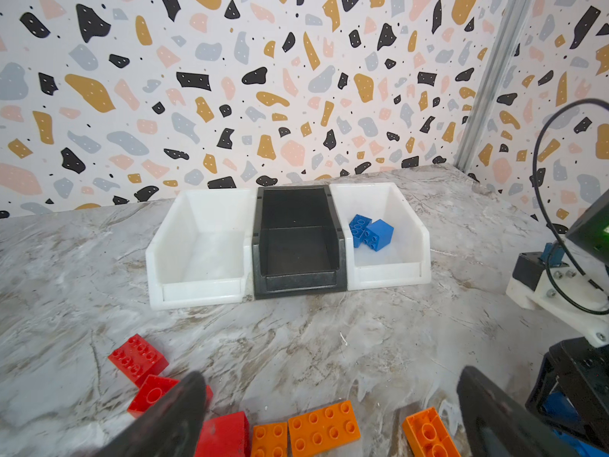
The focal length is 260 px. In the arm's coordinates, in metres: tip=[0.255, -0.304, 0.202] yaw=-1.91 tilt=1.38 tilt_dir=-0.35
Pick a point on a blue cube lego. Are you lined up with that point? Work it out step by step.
Blue cube lego: pixel (377, 234)
Spot straight below the gripper: below the picture
Offset right in the picture ≈ 0.092 m
Offset up in the picture ≈ 0.296 m
Picture right, in the arm's axes = (cos(yaw), sin(yaw)) = (cos(-1.91), sin(-1.91)) = (-0.333, -0.943)
Picture up, in the arm's axes = (-sin(yaw), cos(yaw)) = (0.943, -0.333)
Move = offset right * picture right + offset up * picture up = 0.092 * (-0.333, -0.943) + 0.296 * (0.943, -0.333) = (0.248, -0.185) m
Goal = tip + move = (0.255, -0.304) + (0.248, -0.185) = (0.503, -0.489) m
Distance to move = sqrt(0.248^2 + (-0.185)^2) = 0.309 m
Lined up (within 0.02 m)? 0.309 >= 0.02, so no
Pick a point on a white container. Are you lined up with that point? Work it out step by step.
White container: pixel (395, 265)
Spot straight below the gripper: below the picture
Offset right in the picture ≈ 0.102 m
Offset up in the picture ≈ 0.217 m
Picture right, in the arm's axes = (cos(yaw), sin(yaw)) = (cos(-1.91), sin(-1.91)) = (-0.333, -0.943)
Picture up, in the arm's axes = (-sin(yaw), cos(yaw)) = (0.943, -0.333)
Move = offset right * picture right + offset up * picture up = 0.102 * (-0.333, -0.943) + 0.217 * (0.943, -0.333) = (0.171, -0.168) m
Goal = tip + move = (0.255, -0.304) + (0.171, -0.168) = (0.426, -0.472) m
Distance to move = sqrt(0.171^2 + (-0.168)^2) = 0.240 m
Lined up (within 0.02 m)? 0.240 >= 0.02, so no
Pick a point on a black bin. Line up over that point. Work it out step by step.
Black bin: pixel (298, 242)
Spot straight below the gripper: below the picture
Offset right in the picture ≈ -0.039 m
Offset up in the picture ≈ 0.312 m
Picture right, in the arm's axes = (cos(yaw), sin(yaw)) = (cos(-1.91), sin(-1.91)) = (-0.333, -0.943)
Picture up, in the arm's axes = (-sin(yaw), cos(yaw)) = (0.943, -0.333)
Move = offset right * picture right + offset up * picture up = -0.039 * (-0.333, -0.943) + 0.312 * (0.943, -0.333) = (0.307, -0.067) m
Goal = tip + move = (0.255, -0.304) + (0.307, -0.067) = (0.562, -0.371) m
Distance to move = sqrt(0.307^2 + (-0.067)^2) = 0.314 m
Already lined up (within 0.02 m)? 0.314 >= 0.02, so no
